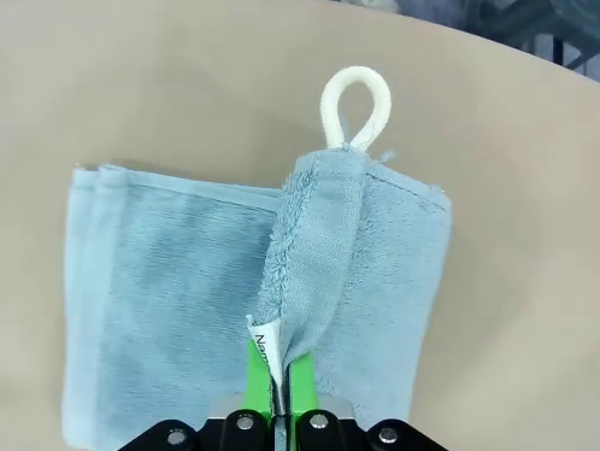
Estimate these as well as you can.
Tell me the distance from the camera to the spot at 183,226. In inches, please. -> ~9.1 inches
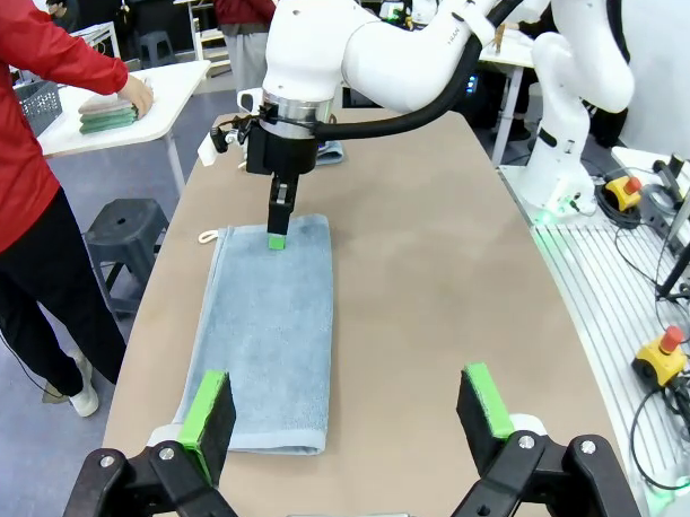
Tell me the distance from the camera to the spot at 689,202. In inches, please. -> ~29.3 inches
